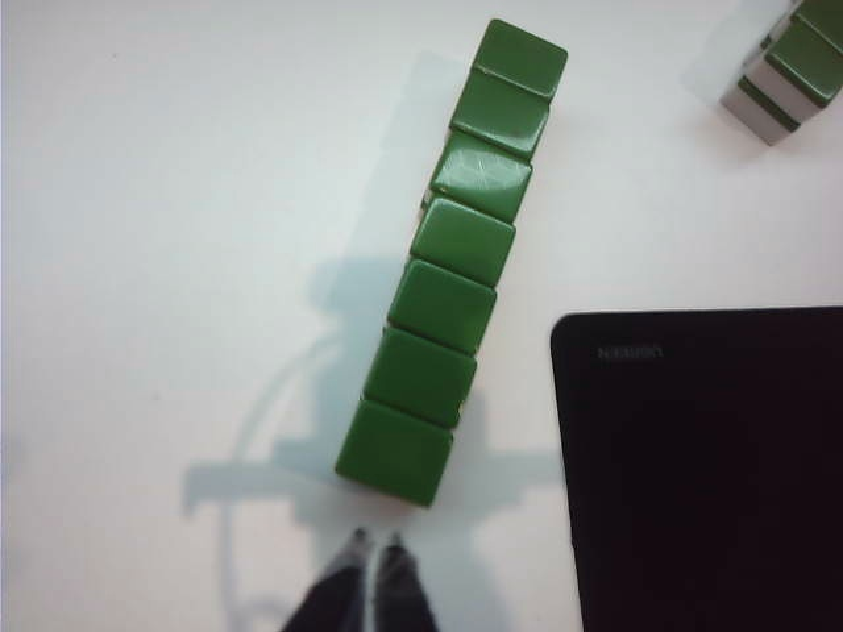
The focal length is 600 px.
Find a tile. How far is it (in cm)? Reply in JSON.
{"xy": [393, 453], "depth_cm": 25.2}
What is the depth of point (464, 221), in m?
0.278
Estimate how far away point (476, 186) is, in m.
0.283
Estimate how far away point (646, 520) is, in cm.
30.4
